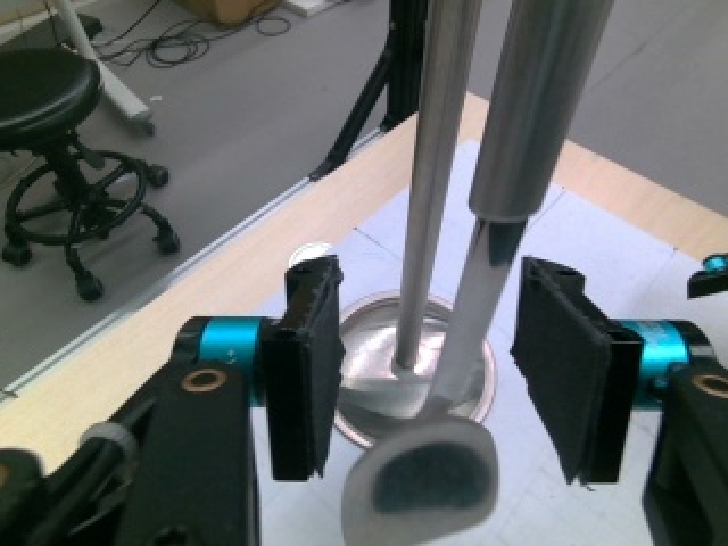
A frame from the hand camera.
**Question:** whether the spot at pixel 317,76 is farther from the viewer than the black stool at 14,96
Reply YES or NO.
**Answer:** YES

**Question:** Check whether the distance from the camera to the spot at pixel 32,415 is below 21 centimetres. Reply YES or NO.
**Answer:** NO

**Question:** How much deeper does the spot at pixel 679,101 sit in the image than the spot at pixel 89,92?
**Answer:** Roughly 67.9 centimetres.

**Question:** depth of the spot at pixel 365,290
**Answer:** I'd say 45.4 centimetres.

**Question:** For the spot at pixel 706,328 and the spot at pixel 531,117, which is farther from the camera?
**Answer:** My answer is the spot at pixel 706,328.

